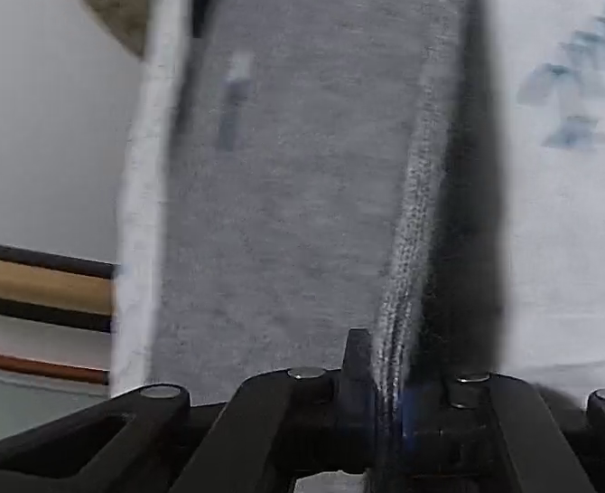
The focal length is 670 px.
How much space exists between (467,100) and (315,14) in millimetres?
126

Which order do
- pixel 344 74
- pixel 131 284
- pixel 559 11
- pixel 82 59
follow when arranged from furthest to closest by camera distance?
pixel 82 59 > pixel 131 284 > pixel 344 74 > pixel 559 11

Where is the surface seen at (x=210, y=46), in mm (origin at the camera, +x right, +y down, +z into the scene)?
(-72, -149, 491)

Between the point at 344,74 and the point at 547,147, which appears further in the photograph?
the point at 344,74

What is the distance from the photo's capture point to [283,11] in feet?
1.007

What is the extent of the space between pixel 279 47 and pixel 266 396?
23.4 cm

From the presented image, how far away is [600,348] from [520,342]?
0.023 m

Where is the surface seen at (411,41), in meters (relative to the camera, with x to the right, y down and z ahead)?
(0.030, -0.057, 0.179)

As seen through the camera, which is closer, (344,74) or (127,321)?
(344,74)

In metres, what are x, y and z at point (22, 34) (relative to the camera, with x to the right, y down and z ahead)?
(-0.571, -0.404, 1.213)

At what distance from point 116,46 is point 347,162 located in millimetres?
1181

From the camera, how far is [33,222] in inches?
53.62

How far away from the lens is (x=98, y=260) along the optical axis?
1299 mm

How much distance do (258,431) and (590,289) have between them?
6.6cm

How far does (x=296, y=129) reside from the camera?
10.02 inches

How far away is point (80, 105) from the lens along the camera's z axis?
1292 mm

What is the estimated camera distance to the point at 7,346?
1.479 meters

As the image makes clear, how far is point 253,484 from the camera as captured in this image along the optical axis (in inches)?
2.78

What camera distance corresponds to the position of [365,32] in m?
0.209

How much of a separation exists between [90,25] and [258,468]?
1.313 m

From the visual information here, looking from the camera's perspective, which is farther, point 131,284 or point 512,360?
point 131,284

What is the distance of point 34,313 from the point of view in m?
1.229

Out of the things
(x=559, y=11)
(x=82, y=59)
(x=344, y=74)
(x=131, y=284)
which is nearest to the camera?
(x=559, y=11)
